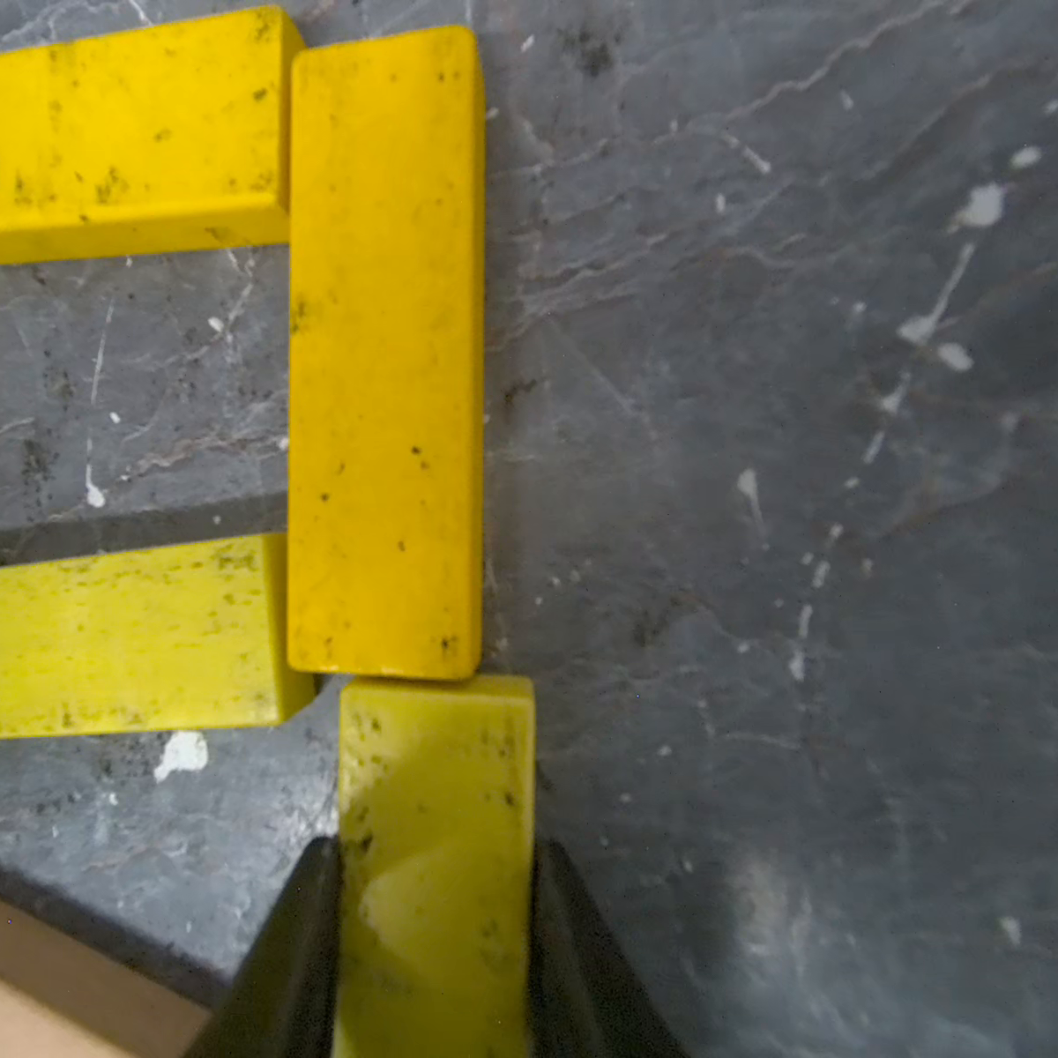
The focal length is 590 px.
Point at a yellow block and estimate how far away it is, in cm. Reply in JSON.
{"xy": [386, 204], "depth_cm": 8.7}
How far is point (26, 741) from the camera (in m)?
0.120
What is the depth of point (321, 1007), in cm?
6.2
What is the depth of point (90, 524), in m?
0.116
